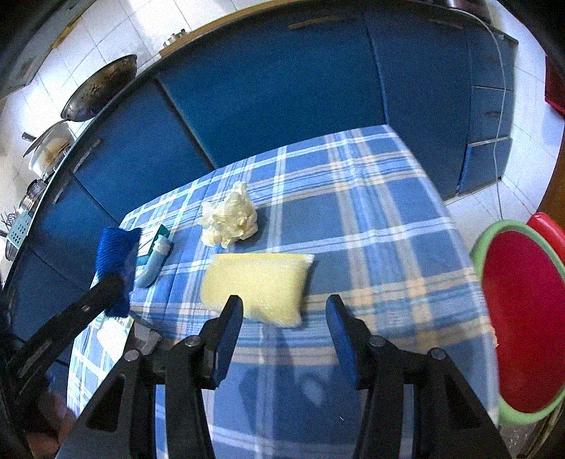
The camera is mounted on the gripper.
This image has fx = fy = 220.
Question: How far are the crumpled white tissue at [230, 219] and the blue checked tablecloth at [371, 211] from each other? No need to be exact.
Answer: Approximately 12 centimetres.

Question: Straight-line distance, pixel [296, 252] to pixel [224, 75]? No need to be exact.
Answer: Roughly 41 centimetres.

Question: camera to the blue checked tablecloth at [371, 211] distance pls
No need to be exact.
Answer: Depth: 17 centimetres.

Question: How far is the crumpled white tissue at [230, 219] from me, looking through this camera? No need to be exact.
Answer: 18 centimetres, roughly.

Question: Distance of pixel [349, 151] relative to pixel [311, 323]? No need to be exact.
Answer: Roughly 20 centimetres in a straight line.

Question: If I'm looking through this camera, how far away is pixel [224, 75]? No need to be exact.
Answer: I'd estimate 33 centimetres.

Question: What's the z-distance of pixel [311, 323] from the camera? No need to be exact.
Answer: That's 14 centimetres.

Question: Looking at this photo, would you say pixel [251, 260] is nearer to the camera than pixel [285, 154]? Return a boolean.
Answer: True

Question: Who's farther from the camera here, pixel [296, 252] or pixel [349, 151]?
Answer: Pixel [349, 151] is farther.

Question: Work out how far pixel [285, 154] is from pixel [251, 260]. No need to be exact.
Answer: They're about 18 centimetres apart.

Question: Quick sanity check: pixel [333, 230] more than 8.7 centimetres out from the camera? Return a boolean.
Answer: True

